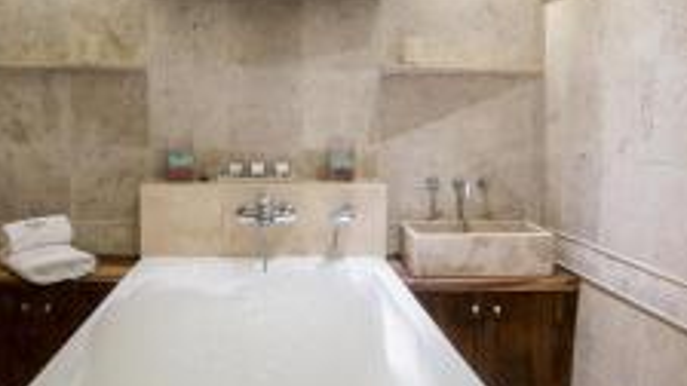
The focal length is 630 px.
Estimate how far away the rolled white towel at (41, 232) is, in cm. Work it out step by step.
Opposite edges: (0, 239), (72, 227)
Actual size ~ 27.4 cm
Apparent size = sqrt((72 - 0)**2 + (239 - 227)**2) = 73 px
Distance from the camera = focal length * actual size / apparent size = 630 * 27.4 / 73 = 236.5 cm
